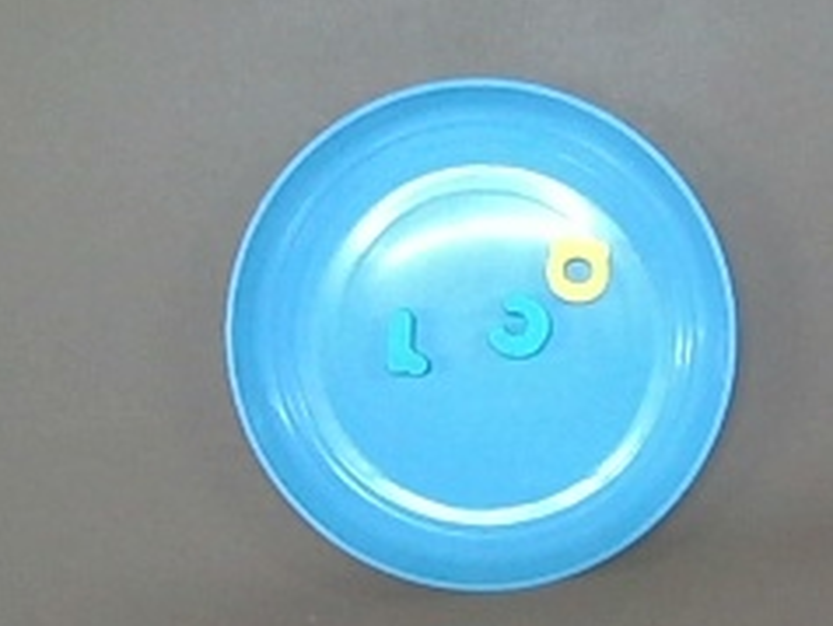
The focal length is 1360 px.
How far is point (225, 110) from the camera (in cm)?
53.6
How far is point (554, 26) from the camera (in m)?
0.53
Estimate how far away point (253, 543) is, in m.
0.56
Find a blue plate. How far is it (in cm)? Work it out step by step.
Location: (481, 292)
Edge pixels: (481, 82), (481, 589)
Size in pixels = 589 - 82 = 507 px
Actual size ≈ 19.8 cm
Depth = focal length × actual size / size in pixels = 1360 × 19.8 / 507 = 53.1 cm
